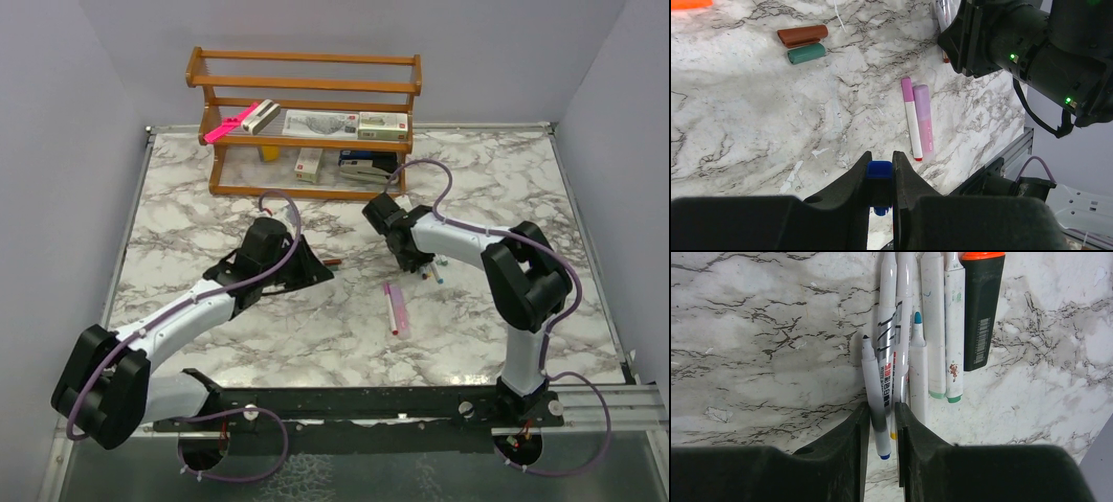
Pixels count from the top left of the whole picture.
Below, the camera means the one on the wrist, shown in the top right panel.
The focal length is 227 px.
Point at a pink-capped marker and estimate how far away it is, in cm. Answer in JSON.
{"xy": [911, 120], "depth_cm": 30.6}
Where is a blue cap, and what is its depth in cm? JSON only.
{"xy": [879, 171], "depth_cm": 11.5}
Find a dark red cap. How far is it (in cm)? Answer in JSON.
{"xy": [802, 35], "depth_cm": 18.8}
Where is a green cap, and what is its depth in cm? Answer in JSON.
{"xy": [806, 53], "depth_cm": 19.3}
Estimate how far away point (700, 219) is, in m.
0.031
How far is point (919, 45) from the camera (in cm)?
30.1
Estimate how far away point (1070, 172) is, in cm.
64.8
